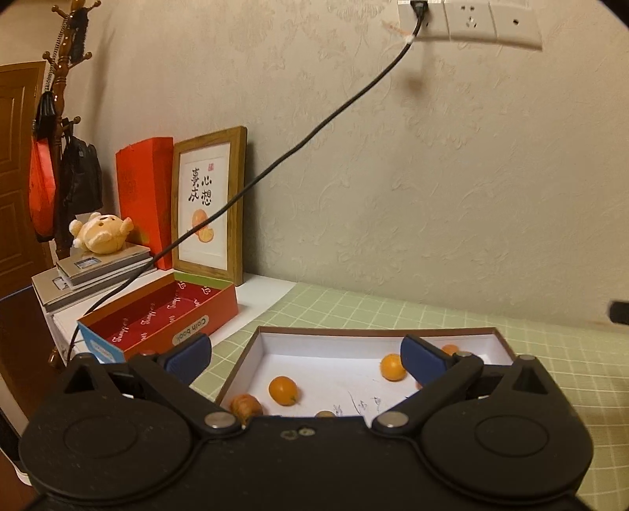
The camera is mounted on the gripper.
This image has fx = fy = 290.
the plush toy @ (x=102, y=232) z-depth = 65.4 centimetres.
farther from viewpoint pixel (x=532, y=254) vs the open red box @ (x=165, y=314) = The open red box @ (x=165, y=314).
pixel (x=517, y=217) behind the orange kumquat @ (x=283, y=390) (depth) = 10.4 centimetres.
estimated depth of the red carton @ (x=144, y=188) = 69.5 centimetres.
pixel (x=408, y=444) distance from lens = 5.2 centimetres.
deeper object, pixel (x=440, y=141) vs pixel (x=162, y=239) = Pixel (x=162, y=239).
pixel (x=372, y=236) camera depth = 54.5 centimetres.
